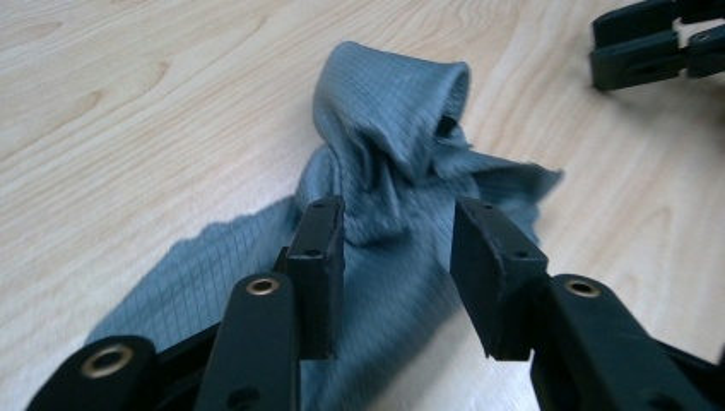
Input: Pixel (476, 259) is how far from the camera? Use centimetres. Return JSON.
Output: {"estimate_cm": 8.5}
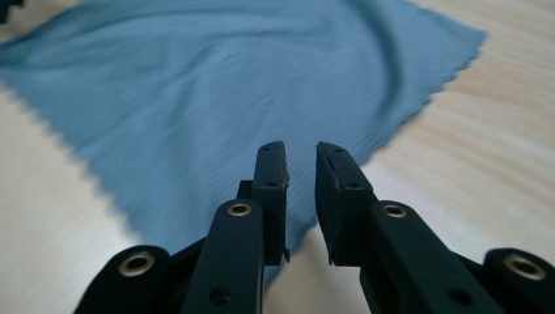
Input: Pixel (97, 259) is how far from the camera? Use centimetres. Return JSON.
Output: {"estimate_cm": 12.0}
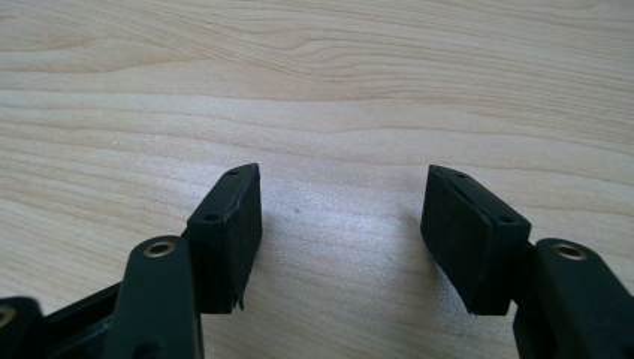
Input: Pixel (284, 160) is how far from the camera? Use centimetres. Return JSON.
Output: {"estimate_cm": 12.0}
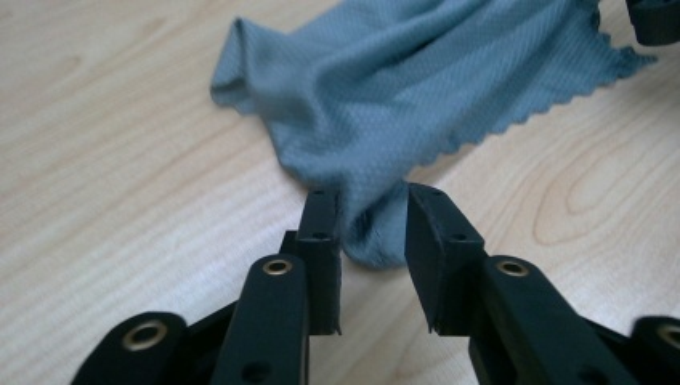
Input: Pixel (116, 71) is how far from the camera? Use centimetres. Return JSON.
Output: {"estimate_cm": 18.4}
